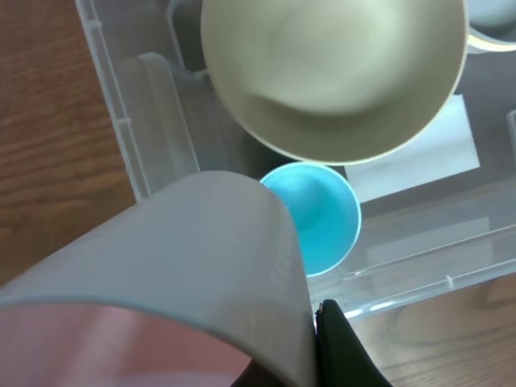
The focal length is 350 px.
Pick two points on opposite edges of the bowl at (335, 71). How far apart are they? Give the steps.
True span ≈ 15.5 cm
Edge pixels: (212, 82), (456, 82)
Span in the image = 456 - 212 = 244 px
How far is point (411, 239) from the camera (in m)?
0.331
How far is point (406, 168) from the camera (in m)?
0.322
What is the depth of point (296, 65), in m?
0.277
